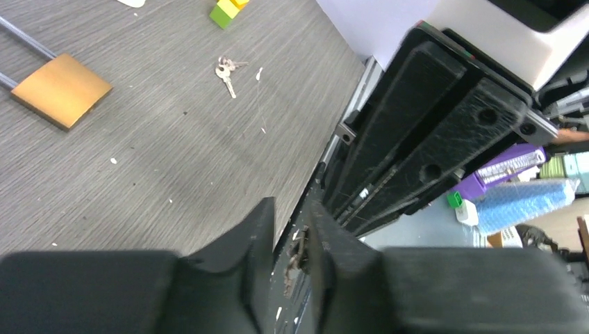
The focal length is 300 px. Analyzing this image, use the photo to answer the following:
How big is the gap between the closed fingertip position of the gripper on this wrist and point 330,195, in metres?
0.026

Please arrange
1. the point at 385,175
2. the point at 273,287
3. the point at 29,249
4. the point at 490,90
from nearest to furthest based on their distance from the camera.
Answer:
the point at 490,90 < the point at 385,175 < the point at 29,249 < the point at 273,287

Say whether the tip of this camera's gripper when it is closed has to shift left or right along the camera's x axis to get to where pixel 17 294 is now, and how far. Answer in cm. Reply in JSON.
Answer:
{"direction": "left", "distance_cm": 2.6}

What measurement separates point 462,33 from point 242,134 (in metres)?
0.284

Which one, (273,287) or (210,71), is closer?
(273,287)

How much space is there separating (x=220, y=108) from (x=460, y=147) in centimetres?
29.5

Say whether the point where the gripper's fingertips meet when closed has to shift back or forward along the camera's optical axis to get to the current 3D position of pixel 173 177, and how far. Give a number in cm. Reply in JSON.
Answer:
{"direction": "forward", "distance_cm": 15.5}

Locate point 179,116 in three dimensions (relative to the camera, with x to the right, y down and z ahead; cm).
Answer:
(-12.6, -5.6, 32.8)

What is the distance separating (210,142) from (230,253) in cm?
28.3

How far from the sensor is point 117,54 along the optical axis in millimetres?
302

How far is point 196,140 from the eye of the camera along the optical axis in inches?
13.11

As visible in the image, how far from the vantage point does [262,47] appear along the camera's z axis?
45.3 centimetres

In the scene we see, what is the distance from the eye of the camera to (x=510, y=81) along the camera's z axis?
0.422 ft

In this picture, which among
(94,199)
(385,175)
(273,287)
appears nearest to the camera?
(385,175)

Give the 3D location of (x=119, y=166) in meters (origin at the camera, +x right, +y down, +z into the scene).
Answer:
(-0.160, -0.001, 0.273)

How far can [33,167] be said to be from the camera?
0.232 m

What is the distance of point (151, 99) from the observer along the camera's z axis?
0.312m

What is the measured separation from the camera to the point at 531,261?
0.034 metres

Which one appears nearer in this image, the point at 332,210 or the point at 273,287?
the point at 332,210

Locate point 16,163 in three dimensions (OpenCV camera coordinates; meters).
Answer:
(-0.212, -0.003, 0.226)

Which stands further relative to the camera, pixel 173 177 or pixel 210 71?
pixel 210 71

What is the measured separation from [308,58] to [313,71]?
25mm

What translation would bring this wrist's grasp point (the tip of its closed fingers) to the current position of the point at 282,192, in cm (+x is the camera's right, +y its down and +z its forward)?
(-1.3, 1.4, 24.4)

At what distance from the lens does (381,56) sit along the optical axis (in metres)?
0.686

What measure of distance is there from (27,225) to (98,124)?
9.9 cm

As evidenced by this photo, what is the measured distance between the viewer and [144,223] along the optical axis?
0.272 metres

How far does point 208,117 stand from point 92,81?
120 mm
